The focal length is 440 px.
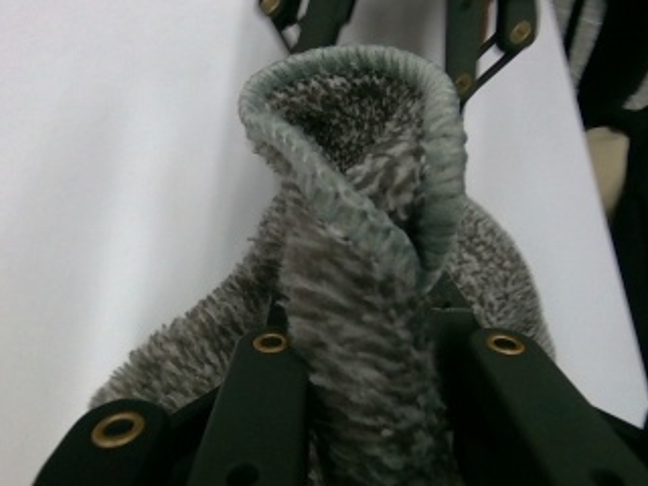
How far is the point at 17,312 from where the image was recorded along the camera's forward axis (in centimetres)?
19.3

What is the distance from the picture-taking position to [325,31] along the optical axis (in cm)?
15.0

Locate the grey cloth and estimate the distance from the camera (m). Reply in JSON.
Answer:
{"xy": [369, 233], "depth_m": 0.071}

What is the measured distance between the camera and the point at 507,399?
0.195 feet

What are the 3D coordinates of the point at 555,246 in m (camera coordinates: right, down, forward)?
(0.103, 0.001, 0.196)

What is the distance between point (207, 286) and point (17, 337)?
85mm

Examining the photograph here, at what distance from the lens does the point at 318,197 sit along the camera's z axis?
0.07 meters

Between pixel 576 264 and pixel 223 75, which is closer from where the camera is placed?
pixel 576 264

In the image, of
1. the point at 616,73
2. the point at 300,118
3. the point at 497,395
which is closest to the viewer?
the point at 497,395

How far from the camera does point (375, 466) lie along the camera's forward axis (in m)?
0.07

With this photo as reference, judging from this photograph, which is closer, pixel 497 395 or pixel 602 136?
pixel 497 395

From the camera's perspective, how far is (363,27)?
0.795 feet

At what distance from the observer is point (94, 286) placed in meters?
0.20

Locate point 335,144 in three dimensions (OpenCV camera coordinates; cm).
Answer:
(0.2, -2.1, 9.4)

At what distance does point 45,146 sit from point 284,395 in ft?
0.73

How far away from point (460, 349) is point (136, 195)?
0.599ft

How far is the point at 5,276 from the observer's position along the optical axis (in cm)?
19.9

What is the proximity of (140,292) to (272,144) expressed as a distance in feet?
0.46
